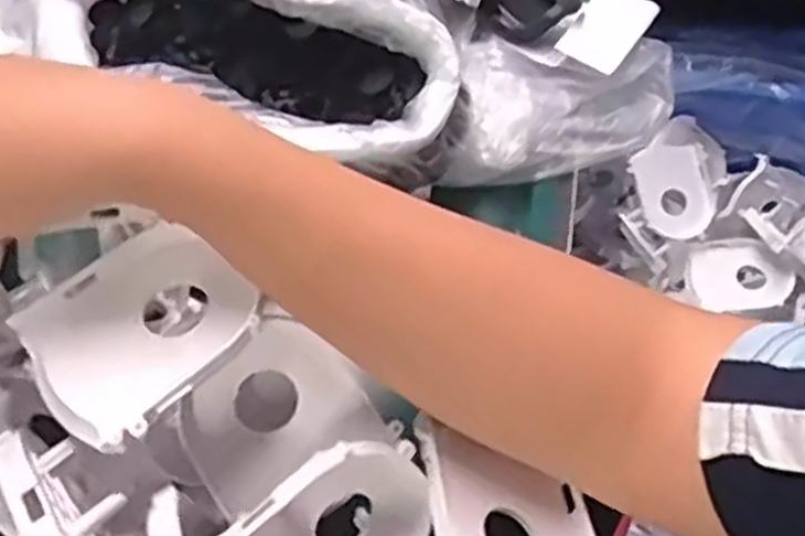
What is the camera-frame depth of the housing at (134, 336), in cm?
30.8
